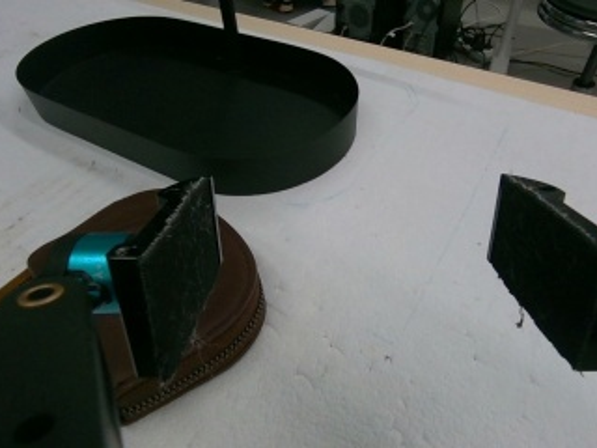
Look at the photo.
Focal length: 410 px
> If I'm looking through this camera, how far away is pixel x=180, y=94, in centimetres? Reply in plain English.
It's 35.7 centimetres away.
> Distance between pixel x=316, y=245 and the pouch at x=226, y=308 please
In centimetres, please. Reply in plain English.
Around 7.3 centimetres, point to point.
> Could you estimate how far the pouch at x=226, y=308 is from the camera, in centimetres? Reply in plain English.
The camera is 17.2 centimetres from the pouch at x=226, y=308.
